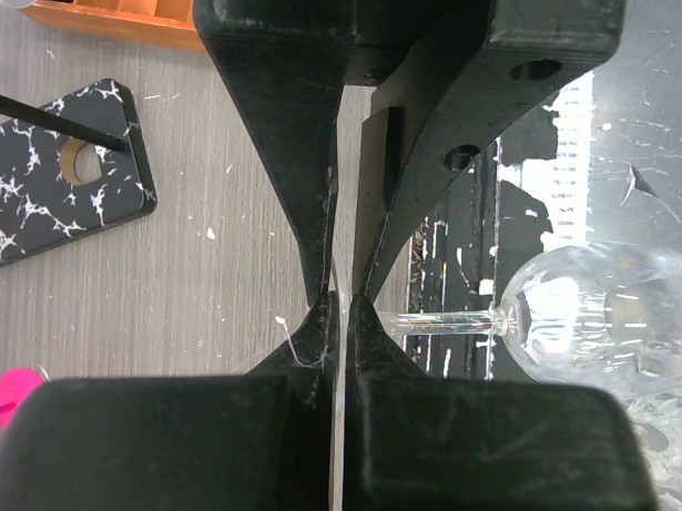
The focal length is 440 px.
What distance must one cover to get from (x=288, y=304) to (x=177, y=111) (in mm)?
220

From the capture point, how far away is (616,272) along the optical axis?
0.173 metres

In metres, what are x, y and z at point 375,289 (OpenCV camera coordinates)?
(0.012, 0.012, 0.149)

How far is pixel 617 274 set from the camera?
0.173 meters

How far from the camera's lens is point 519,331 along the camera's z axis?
0.582 feet

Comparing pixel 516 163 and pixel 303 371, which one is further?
pixel 516 163

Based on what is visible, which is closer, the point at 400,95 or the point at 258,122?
the point at 258,122

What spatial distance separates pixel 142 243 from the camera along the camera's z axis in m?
0.434

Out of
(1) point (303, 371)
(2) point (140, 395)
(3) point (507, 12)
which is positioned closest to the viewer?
(2) point (140, 395)

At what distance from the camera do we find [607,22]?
0.199 feet

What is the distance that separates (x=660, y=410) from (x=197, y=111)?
474mm

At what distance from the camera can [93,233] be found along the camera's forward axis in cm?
44.1

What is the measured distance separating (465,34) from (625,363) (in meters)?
0.153

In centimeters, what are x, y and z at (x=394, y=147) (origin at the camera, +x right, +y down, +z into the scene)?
(1.3, -2.7, 10.9)

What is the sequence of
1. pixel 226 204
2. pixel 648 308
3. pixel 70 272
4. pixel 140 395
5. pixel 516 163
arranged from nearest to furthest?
pixel 140 395
pixel 648 308
pixel 516 163
pixel 226 204
pixel 70 272

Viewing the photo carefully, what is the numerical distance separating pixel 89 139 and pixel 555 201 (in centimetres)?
40.0

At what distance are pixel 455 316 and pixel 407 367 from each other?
93 millimetres

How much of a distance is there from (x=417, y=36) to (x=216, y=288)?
1.172ft

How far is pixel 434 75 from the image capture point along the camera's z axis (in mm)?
83

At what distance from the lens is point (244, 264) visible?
0.409 metres

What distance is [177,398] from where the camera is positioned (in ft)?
0.109

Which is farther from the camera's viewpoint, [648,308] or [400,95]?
[648,308]

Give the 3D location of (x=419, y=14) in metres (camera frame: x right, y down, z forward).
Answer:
(0.015, -0.047, 0.083)
